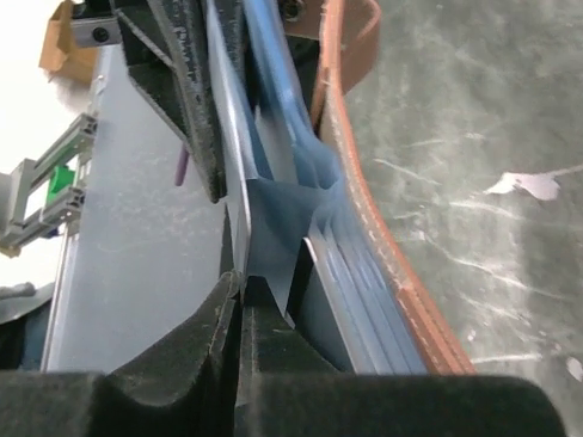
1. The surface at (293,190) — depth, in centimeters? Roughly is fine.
Approx. 12cm
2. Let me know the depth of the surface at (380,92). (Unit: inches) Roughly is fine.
Approx. 13in
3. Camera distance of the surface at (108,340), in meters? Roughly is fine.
Approx. 0.56m
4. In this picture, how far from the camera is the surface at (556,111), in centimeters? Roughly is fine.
Approx. 24cm
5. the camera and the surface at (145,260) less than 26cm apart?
No
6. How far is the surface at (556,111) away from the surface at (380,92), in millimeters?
Approx. 116mm
